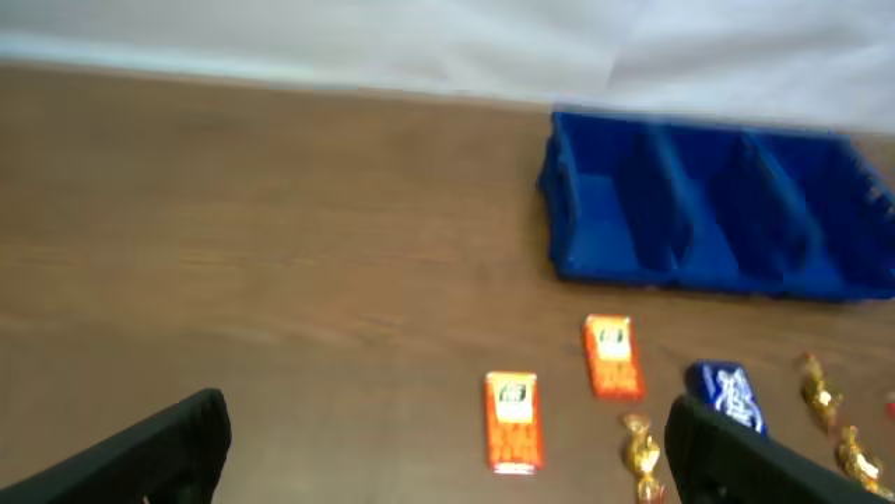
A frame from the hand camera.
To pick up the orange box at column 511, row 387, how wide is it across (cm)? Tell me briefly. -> 3.7 cm wide.
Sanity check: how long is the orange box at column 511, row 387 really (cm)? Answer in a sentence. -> I make the orange box at column 511, row 387 about 6.7 cm.
